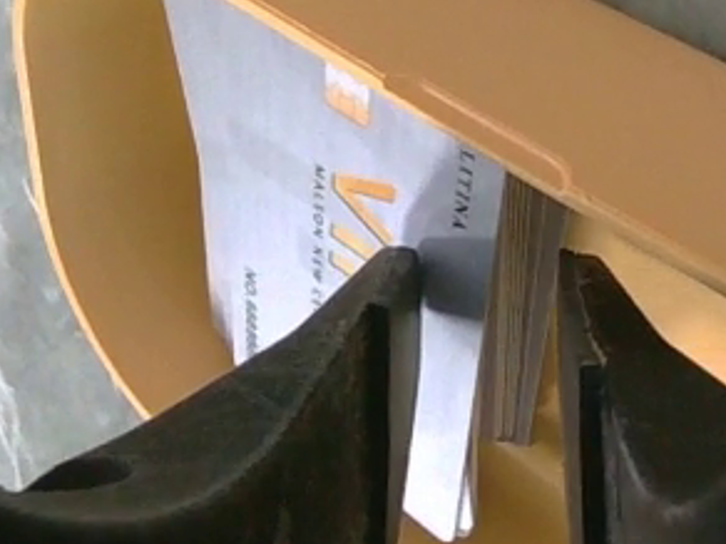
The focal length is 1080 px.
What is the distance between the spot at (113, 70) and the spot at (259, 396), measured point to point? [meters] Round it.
0.11 metres
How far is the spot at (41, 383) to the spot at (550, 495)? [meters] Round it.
0.25 metres
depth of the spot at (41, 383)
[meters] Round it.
0.40 metres
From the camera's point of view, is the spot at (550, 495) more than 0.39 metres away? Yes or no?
No
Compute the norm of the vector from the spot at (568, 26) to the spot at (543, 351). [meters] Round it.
0.06 metres
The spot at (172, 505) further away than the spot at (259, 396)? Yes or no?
No
